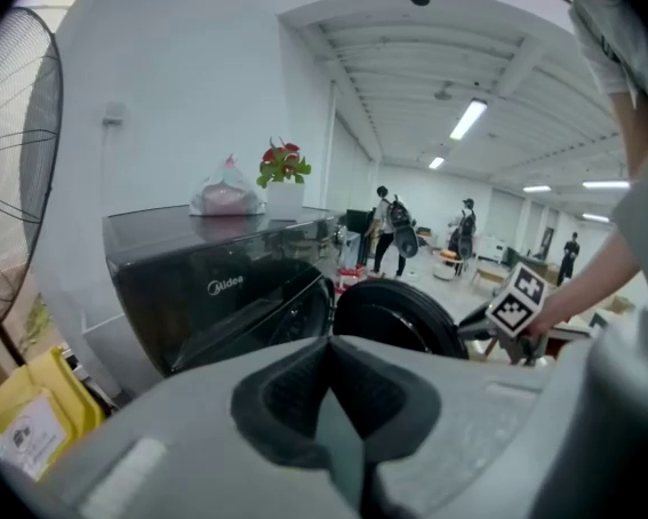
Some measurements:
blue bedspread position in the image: not in the image
the point at column 312, row 173 z distance from camera: 1.66 metres
pixel of the machine: column 214, row 295
